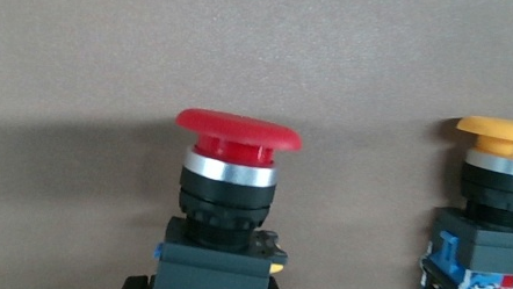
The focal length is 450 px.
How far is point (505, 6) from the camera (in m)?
0.17
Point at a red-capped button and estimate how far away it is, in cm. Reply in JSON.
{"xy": [235, 139], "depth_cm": 12.3}
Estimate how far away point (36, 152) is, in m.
0.17
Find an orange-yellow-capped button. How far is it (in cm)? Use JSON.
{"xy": [503, 137], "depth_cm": 15.2}
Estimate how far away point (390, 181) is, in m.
0.18
